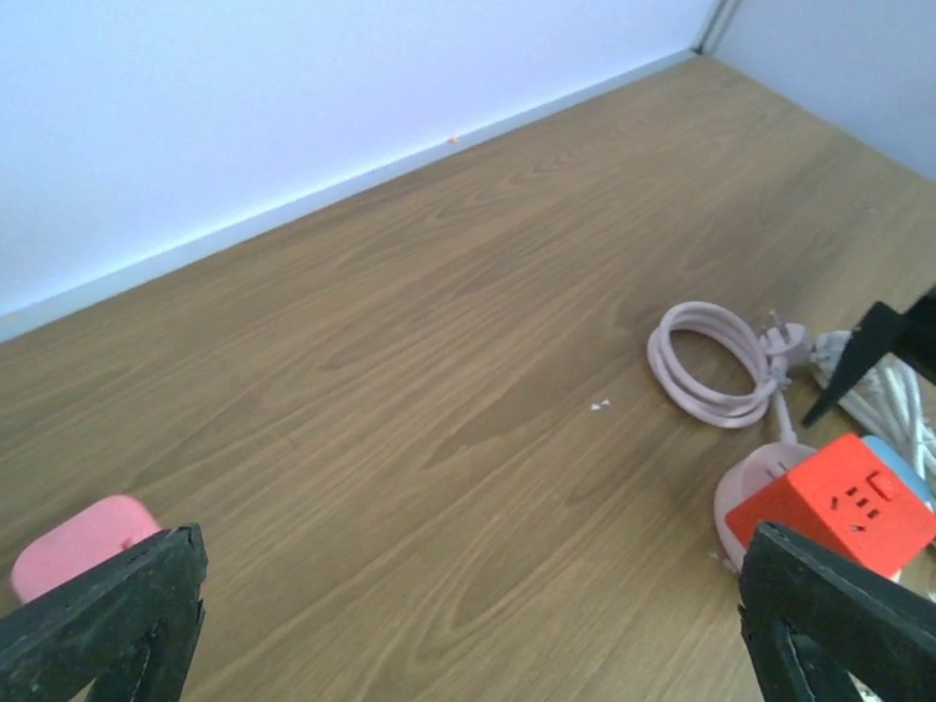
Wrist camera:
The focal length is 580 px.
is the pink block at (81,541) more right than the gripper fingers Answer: No.
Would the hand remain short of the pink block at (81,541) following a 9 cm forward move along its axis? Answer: Yes.
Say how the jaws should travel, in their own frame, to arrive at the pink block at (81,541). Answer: Left: 17.7 cm, then down: 11.7 cm, then forward: 12.7 cm.
